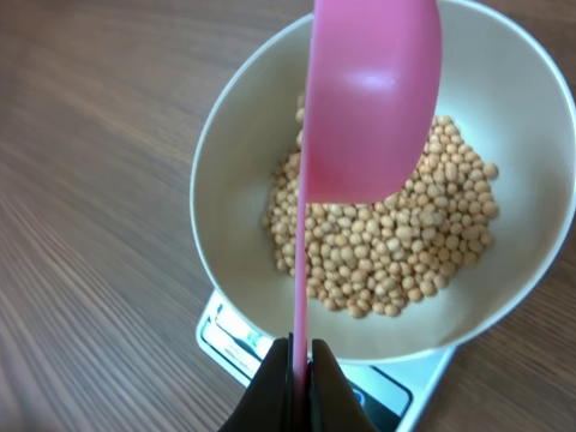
Input: Which is the closer of the two, pixel (135, 199) or pixel (294, 46)?
[A] pixel (135, 199)
[B] pixel (294, 46)
Output: B
Input: Say whether pixel (457, 301) is located less than 0.08 metres from the camera that shot this.
[A] Yes
[B] No
Output: B
Input: Let me know the depth of pixel (573, 94).
[A] 0.380 metres
[B] 0.228 metres
[C] 0.632 metres
[D] 1.053 metres
Output: B
Input: Need the closer of pixel (291, 136) and pixel (130, 196) to the camera.
[A] pixel (130, 196)
[B] pixel (291, 136)
Output: B
Input: How far into the scene is pixel (28, 261), counting from the camera?
[A] 0.406 metres
[B] 0.239 metres
Output: A
